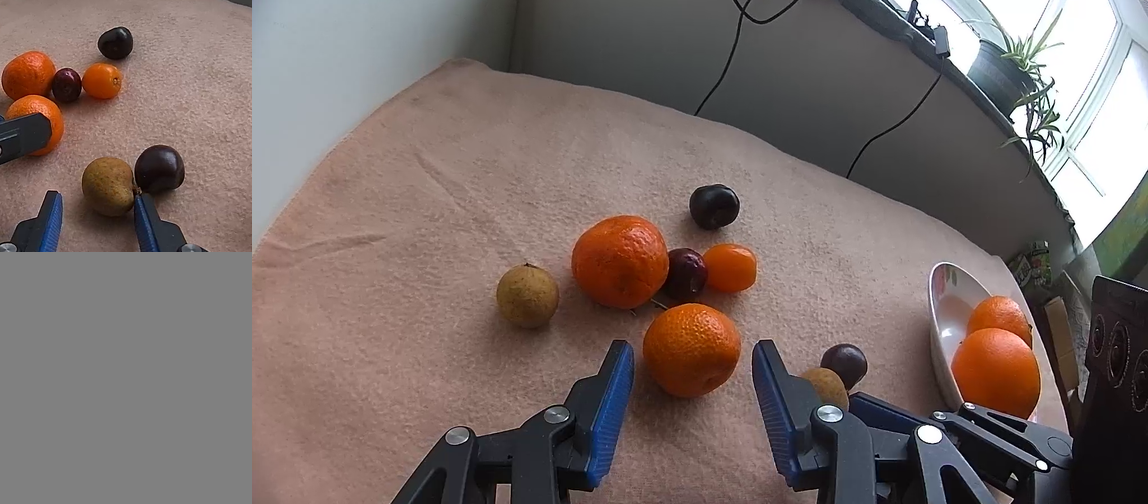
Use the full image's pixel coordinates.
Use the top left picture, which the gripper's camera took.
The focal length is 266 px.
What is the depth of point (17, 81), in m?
0.180
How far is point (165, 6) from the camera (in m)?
0.237
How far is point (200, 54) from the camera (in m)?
0.189
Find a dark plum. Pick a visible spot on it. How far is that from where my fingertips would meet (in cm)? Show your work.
Where the fingertips would meet: at (97, 206), depth: about 12.9 cm
Dark plum: at (159, 169), depth: about 12.5 cm
Forward = object depth - fingertip depth = 12.5 - 12.9 = -0.4 cm
Right of the fingertips: about 3.0 cm
Down from the fingertips: about -1.9 cm
Total distance = sqrt(forward^2 + right^2 + down^2) = sqrt((-0.4)^2 + 3.0^2 + (-1.9)^2) = 3.6 cm
